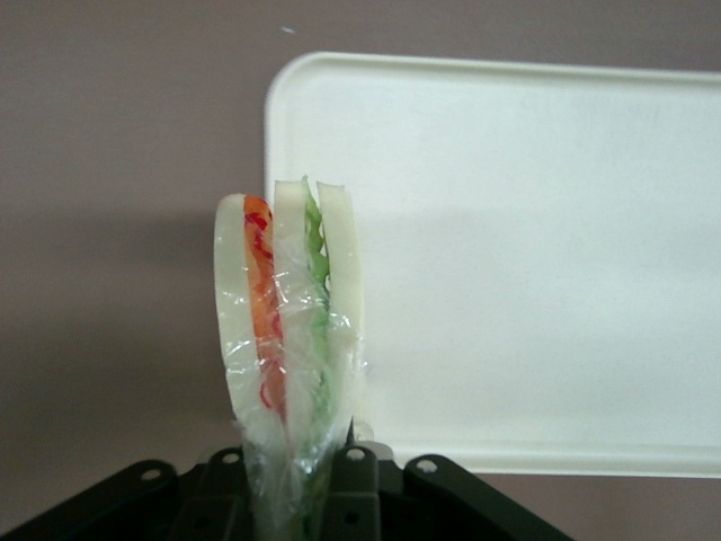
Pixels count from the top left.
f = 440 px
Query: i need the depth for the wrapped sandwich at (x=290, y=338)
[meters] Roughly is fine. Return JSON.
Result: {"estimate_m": 0.13}
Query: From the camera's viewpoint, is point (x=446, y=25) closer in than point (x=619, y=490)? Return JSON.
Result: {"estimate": true}
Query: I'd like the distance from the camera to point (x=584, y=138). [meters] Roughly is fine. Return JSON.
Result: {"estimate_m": 0.27}
